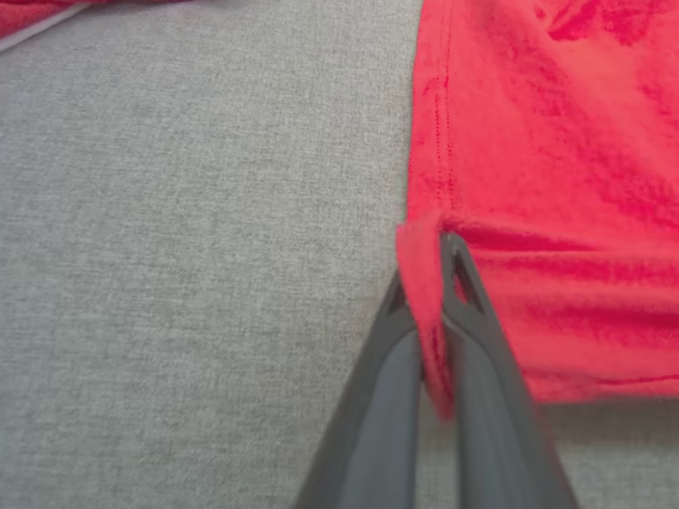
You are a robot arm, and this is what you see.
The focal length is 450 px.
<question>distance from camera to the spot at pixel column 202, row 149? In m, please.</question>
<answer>0.174 meters</answer>
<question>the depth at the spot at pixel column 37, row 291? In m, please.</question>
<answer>0.146 meters</answer>
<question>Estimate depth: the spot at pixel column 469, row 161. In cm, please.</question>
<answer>17.6 centimeters</answer>
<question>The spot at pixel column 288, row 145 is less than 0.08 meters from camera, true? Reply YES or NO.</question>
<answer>NO</answer>
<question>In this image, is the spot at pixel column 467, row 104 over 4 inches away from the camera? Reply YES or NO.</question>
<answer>YES</answer>
